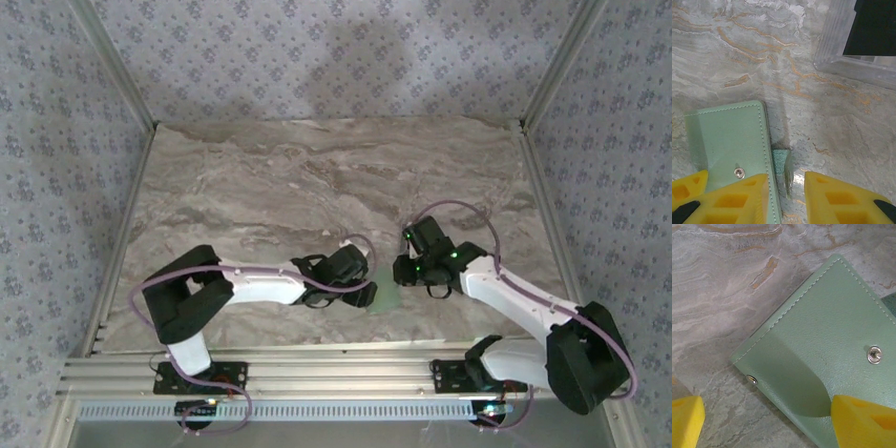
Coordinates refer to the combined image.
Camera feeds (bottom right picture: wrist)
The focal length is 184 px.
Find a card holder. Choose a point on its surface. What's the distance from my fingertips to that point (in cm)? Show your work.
Where the fingertips would meet: pixel (766, 405), depth ≈ 9.3 cm
Card holder: pixel (831, 341), depth ≈ 9.5 cm
Forward = object depth − fingertip depth = 9.5 − 9.3 = 0.2 cm
Right of the fingertips ≈ 3.4 cm
Down from the fingertips ≈ -3.2 cm
Total distance = √(forward² + right² + down²) = √(0.2² + 3.4² + (-3.2)²) = 4.7 cm
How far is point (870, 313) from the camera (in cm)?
9.8
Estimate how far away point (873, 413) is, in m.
0.069
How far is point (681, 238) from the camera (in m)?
0.098
